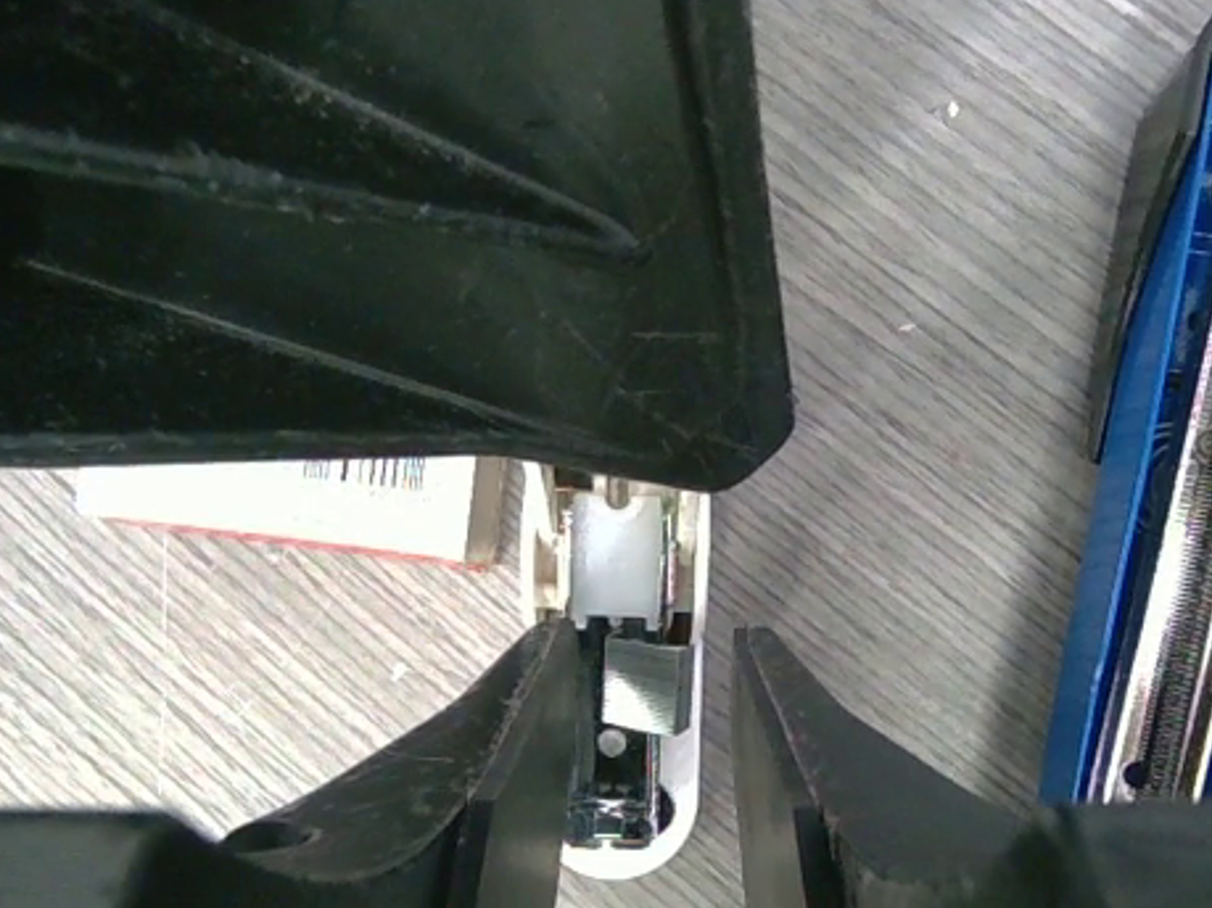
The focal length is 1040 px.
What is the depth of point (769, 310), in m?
0.09
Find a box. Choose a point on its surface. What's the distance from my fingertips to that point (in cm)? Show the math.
Where the fingertips would meet: pixel (649, 648), depth ~ 14.9 cm
Box: pixel (434, 510), depth ~ 16.0 cm
Forward = object depth - fingertip depth = 16.0 - 14.9 = 1.1 cm
Right of the fingertips ~ -3.3 cm
Down from the fingertips ~ -2.0 cm
Distance = sqrt(forward**2 + right**2 + down**2) = sqrt(1.1**2 + (-3.3)**2 + (-2.0)**2) = 4.0 cm
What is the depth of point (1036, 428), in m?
0.16
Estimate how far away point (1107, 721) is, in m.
0.14
